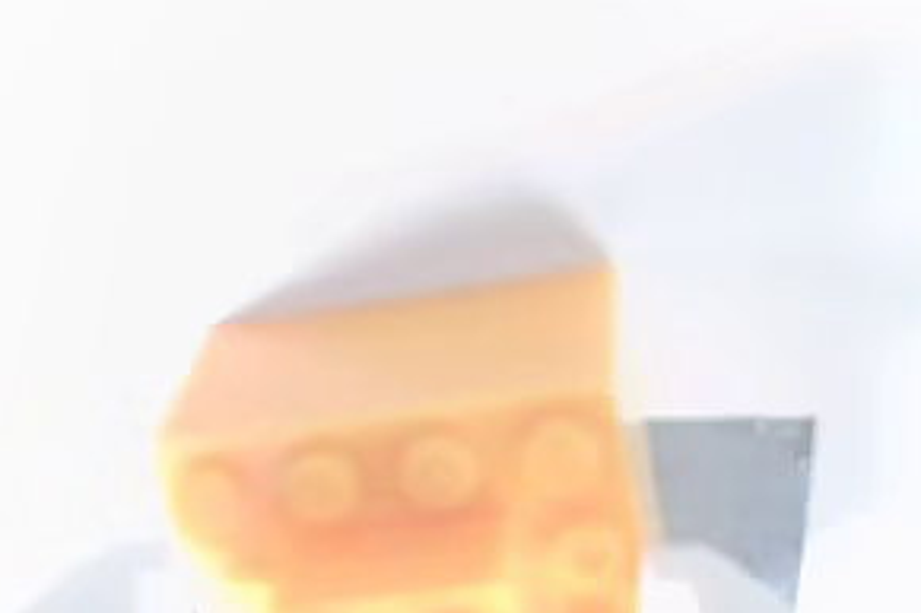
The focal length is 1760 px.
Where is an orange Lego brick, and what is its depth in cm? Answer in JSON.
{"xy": [398, 481], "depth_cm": 11.1}
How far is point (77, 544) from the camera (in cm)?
14.4
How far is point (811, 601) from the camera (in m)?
0.14
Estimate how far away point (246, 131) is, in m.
0.13
